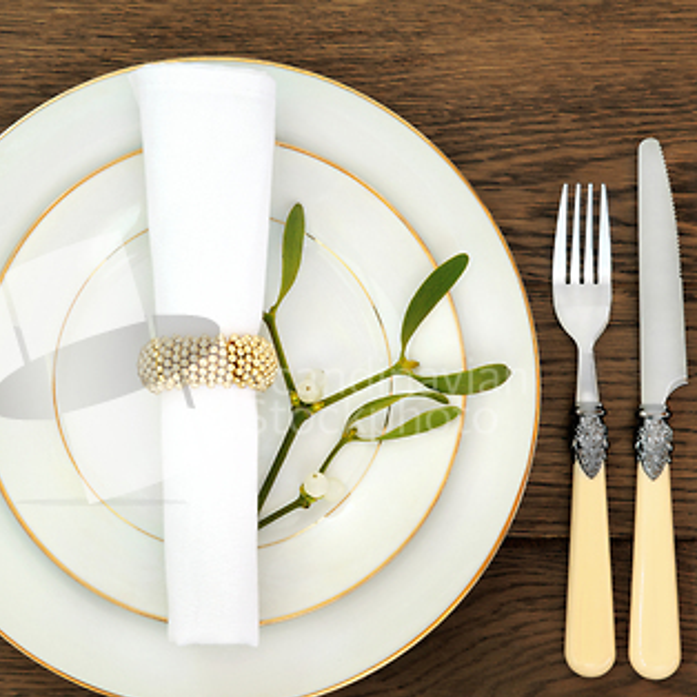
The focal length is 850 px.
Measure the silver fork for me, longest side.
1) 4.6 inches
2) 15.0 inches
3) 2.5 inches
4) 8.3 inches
4)
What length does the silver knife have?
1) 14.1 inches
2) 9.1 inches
2)
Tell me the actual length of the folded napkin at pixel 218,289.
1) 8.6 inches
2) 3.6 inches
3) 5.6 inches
1)
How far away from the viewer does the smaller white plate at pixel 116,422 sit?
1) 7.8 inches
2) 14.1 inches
2)
